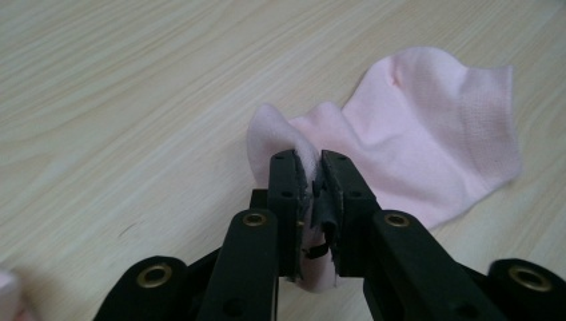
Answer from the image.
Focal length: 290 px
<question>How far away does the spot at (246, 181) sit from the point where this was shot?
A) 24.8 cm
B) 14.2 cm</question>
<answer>B</answer>
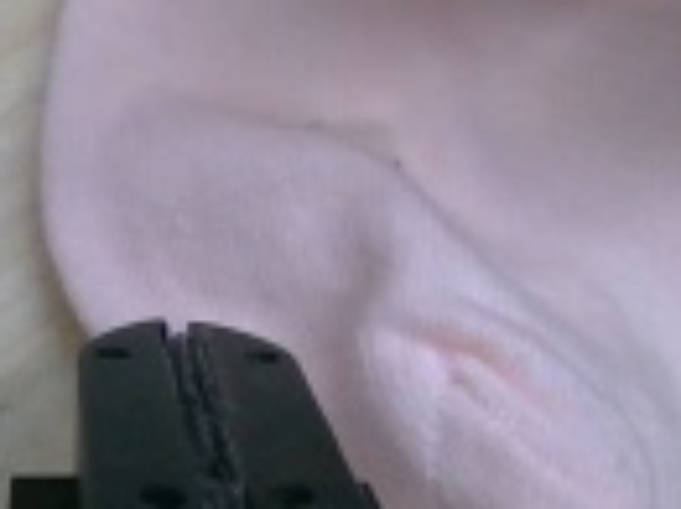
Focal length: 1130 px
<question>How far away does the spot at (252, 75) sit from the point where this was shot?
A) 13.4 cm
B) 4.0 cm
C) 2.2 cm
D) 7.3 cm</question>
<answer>A</answer>
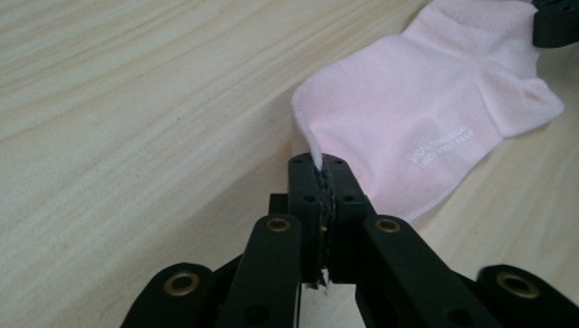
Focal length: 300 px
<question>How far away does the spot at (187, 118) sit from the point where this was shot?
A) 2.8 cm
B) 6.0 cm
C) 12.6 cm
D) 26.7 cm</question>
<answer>C</answer>
